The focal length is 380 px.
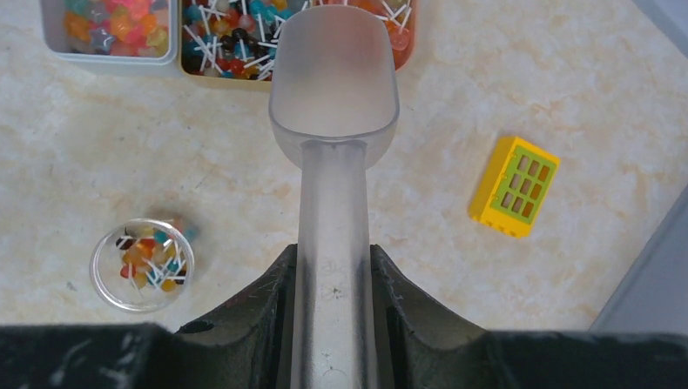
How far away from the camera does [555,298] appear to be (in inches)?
18.55

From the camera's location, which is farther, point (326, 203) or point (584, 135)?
point (584, 135)

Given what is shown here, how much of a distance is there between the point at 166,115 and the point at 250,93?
0.085 meters

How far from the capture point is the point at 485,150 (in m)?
0.436

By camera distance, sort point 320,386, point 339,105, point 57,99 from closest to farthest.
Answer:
point 320,386 → point 339,105 → point 57,99

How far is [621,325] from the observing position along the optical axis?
49.3 cm

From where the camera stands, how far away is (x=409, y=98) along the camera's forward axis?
1.360ft

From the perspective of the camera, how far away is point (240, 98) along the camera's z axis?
38.5 centimetres

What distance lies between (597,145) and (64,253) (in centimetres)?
61.0

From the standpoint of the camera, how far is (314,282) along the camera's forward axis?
0.117 metres

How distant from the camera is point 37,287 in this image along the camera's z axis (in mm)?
371

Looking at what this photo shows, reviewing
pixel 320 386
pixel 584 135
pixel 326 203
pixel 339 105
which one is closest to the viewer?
pixel 320 386

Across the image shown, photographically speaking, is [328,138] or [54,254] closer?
[328,138]

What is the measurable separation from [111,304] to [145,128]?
0.593 ft

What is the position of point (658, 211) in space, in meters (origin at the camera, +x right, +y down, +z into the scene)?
(0.413, 0.023, 0.485)

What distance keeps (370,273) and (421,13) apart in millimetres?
370

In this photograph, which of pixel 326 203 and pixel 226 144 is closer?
pixel 326 203

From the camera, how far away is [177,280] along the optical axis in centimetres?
37.5

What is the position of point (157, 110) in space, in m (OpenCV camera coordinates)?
(-0.185, -0.084, 0.373)

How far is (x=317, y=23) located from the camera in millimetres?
166

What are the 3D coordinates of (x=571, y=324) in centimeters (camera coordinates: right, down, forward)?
(29.5, 16.8, 47.9)

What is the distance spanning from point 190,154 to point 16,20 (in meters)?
0.190

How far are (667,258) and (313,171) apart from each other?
1.923 feet
